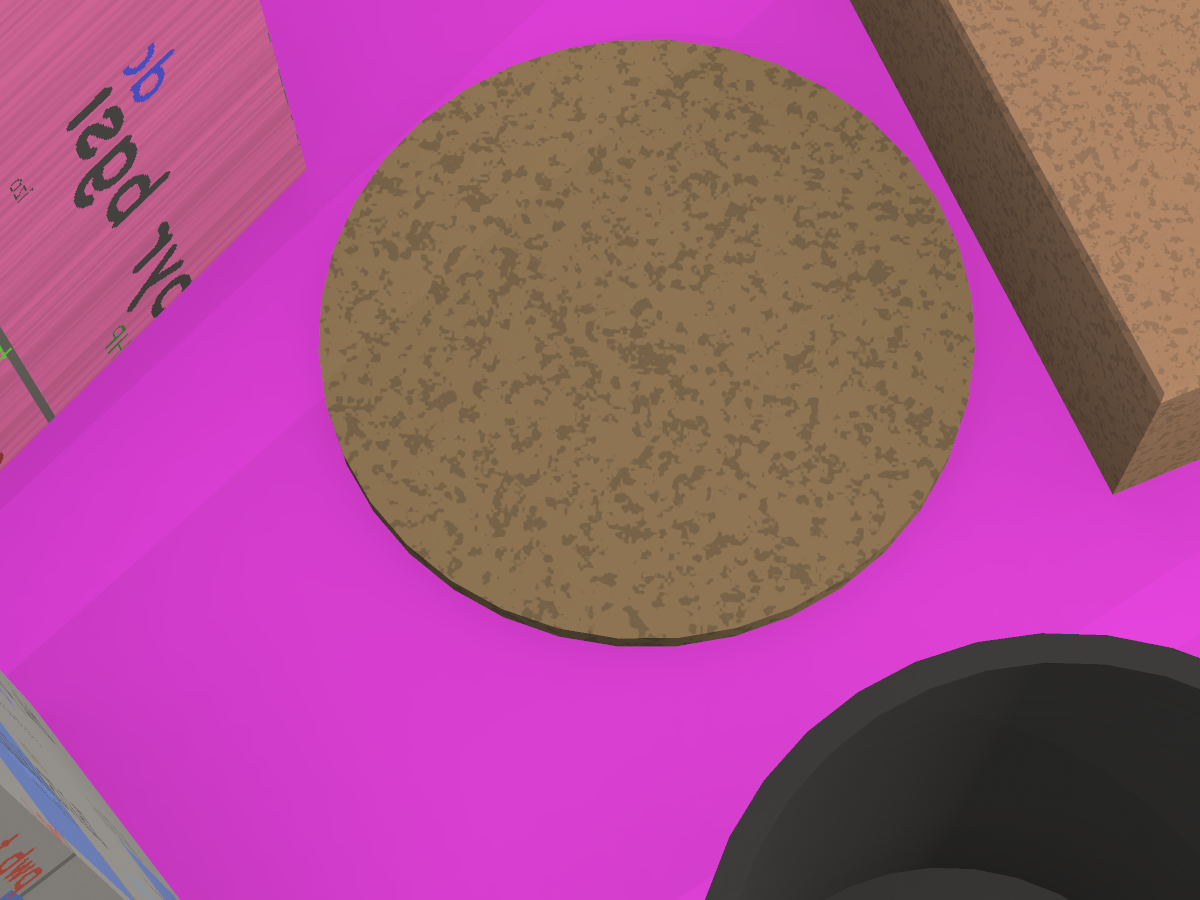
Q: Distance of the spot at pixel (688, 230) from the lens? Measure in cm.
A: ~36.2 cm
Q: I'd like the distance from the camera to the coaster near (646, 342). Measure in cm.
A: ~35.5 cm
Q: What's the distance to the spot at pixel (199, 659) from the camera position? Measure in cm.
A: ~34.3 cm
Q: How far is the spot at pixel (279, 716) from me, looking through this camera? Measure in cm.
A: ~33.9 cm
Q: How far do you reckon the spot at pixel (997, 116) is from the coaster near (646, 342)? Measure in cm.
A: ~6.1 cm
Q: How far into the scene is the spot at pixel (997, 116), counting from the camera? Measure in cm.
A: ~33.4 cm
